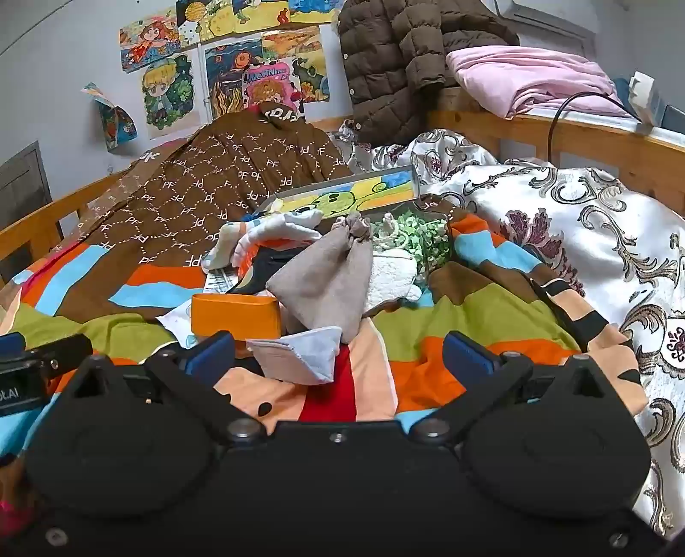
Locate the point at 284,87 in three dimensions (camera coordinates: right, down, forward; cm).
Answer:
(-28.8, -86.0, 120.4)

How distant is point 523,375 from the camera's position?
0.08 meters

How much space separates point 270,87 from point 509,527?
59.55 inches

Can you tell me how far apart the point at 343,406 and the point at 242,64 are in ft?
4.79

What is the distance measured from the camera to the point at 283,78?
1185 millimetres

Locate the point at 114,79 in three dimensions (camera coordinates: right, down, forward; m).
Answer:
(-1.134, -0.978, 0.977)

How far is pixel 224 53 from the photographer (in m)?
1.08

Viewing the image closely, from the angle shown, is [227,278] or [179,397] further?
[227,278]

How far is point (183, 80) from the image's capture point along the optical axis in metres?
1.09

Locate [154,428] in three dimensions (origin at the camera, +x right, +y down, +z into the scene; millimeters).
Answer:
(-42, 31, 54)

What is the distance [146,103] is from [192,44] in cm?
35.0

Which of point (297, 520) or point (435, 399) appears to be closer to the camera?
point (297, 520)

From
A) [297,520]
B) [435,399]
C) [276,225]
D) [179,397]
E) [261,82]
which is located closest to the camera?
[297,520]

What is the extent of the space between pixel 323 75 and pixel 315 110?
6.84 inches

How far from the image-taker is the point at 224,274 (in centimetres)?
41.1

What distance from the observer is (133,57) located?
961mm

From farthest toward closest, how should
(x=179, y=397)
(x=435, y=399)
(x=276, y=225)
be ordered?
(x=276, y=225)
(x=435, y=399)
(x=179, y=397)

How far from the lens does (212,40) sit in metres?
1.03

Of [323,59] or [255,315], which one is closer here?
[255,315]

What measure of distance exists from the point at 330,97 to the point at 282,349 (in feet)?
4.45

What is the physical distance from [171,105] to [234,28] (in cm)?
45.9

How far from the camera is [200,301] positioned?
0.26 meters

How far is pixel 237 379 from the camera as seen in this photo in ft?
0.84
